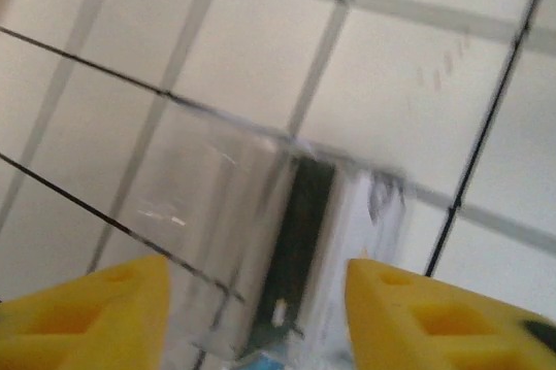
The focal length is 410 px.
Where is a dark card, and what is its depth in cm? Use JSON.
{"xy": [305, 231], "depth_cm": 18.4}
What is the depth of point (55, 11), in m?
0.349
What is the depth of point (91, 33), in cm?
33.0
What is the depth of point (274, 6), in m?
0.276
